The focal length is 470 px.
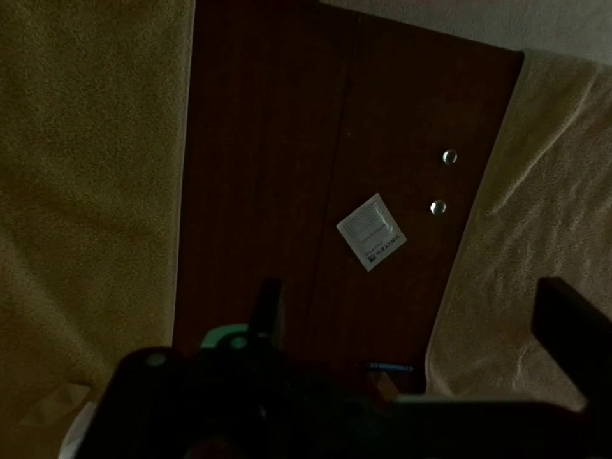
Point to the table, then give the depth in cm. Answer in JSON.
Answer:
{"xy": [257, 191], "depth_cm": 50.3}

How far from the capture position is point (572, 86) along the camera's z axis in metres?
0.58

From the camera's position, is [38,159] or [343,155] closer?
[38,159]

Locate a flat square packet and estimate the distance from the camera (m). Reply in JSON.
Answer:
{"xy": [372, 232], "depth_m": 0.561}

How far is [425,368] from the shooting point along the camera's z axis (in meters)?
0.66

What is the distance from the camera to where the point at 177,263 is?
0.50m

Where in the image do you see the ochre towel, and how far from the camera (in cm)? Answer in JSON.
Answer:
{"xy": [53, 159], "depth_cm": 42.4}

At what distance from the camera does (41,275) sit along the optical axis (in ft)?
1.48

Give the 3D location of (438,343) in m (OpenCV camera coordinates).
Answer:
(0.188, 0.162, 0.657)

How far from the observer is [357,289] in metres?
0.58

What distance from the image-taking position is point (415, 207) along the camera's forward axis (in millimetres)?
573

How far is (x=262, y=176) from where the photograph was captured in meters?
0.50

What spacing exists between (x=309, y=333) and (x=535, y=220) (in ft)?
1.14

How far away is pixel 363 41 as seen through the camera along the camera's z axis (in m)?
0.49

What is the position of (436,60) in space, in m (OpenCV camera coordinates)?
(0.147, -0.190, 0.522)

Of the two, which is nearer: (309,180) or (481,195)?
(309,180)

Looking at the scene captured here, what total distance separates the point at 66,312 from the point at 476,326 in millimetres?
526

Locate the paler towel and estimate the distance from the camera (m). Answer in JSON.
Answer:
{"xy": [601, 191], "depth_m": 0.659}

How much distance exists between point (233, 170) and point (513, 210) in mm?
379

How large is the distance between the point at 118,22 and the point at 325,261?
320mm

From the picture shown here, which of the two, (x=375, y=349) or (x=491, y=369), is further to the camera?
(x=491, y=369)
